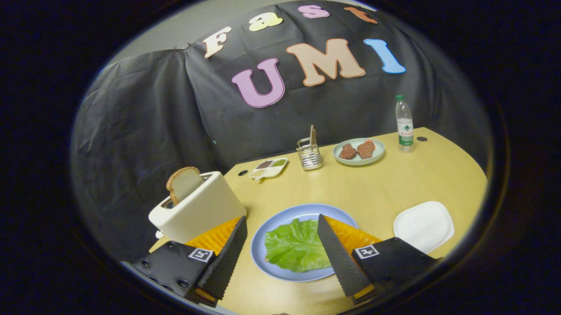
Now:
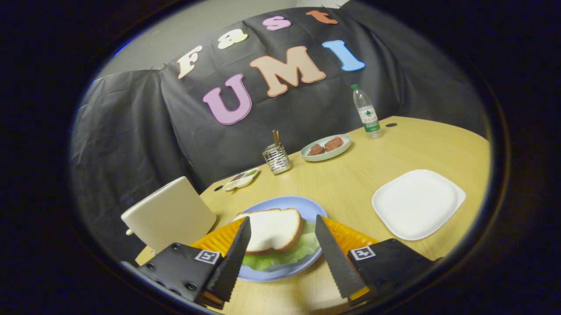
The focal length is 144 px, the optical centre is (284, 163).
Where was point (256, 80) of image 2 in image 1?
[292, 66]
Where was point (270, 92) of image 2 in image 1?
[306, 82]
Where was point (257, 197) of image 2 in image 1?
[287, 194]
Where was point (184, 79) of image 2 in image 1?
[212, 58]
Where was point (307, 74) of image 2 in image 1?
[346, 68]
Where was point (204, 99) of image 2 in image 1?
[233, 79]
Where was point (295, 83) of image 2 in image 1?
[333, 76]
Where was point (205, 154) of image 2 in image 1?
[230, 135]
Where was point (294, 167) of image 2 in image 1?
[325, 165]
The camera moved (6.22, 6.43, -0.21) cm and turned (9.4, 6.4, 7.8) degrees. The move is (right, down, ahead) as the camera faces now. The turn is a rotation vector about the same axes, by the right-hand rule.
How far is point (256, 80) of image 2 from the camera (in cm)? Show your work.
Same point in image 1: (292, 66)
Lens distortion: too large to triangulate
Depth ≈ 70.2 cm
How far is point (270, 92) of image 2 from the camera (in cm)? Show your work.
Same point in image 1: (306, 82)
Lens distortion: too large to triangulate
Depth ≈ 72.9 cm
